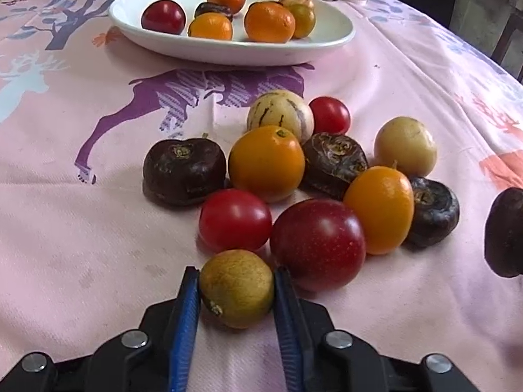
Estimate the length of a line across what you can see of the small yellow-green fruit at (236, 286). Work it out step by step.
Real size ≈ 2.9 cm
Edge pixels: (232, 249), (242, 329)
Size in pixels = √((242 − 232)² + (329 − 249)²) = 81 px
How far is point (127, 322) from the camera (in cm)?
12.0
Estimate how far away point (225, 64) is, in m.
0.248
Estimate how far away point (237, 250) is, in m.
0.119
